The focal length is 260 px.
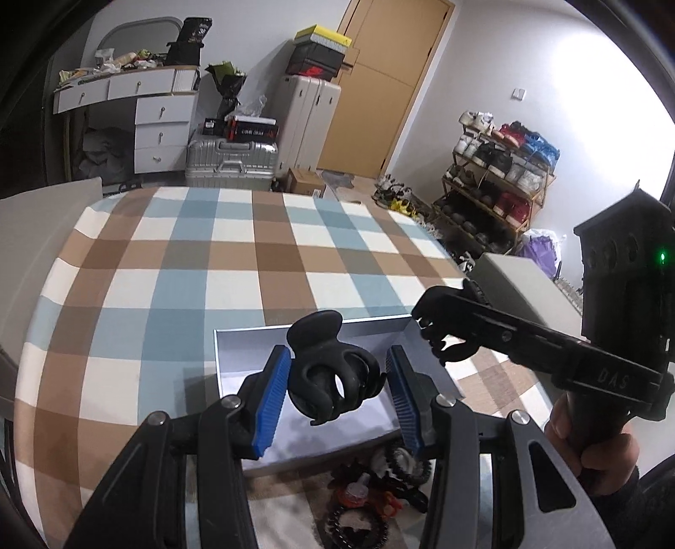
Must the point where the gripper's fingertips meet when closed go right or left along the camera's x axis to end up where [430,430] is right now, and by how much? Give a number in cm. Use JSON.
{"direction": "right", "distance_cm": 2.9}

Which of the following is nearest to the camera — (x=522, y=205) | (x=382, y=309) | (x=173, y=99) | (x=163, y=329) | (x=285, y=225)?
(x=163, y=329)

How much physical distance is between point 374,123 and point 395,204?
0.916 m

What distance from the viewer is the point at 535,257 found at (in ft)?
3.522

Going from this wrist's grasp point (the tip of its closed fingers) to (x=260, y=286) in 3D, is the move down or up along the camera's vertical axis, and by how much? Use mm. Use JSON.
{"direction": "up", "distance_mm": 37}

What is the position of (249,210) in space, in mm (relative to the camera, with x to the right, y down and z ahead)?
(-153, -134, 418)

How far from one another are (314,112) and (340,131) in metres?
0.722

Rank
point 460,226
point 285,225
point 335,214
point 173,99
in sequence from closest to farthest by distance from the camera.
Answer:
1. point 285,225
2. point 335,214
3. point 173,99
4. point 460,226

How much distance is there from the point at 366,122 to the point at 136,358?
2.320 m

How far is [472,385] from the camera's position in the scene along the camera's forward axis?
0.282 metres

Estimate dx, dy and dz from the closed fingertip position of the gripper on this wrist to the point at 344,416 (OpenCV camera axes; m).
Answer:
(0.005, 0.078, 0.079)

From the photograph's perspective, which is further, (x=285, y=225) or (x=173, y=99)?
(x=173, y=99)

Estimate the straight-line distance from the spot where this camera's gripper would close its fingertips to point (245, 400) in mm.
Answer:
61

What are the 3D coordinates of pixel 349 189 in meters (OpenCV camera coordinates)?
(0.083, -0.759, 1.903)

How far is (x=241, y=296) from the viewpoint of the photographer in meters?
0.278

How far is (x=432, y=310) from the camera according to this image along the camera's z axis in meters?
0.127

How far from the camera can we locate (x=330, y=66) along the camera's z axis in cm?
114.4

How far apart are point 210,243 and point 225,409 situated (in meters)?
0.307

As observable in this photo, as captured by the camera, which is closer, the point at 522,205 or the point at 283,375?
the point at 283,375

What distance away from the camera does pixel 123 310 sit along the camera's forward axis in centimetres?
20.4

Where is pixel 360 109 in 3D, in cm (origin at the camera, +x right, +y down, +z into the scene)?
(18.1, -148.8, 178.8)

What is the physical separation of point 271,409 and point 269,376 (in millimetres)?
14

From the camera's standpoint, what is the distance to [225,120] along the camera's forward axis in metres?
1.088

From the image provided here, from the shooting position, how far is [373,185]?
2.201 meters

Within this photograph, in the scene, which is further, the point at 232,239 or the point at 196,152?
the point at 196,152

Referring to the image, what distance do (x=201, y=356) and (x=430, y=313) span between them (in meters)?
0.198

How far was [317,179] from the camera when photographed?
1.408 meters
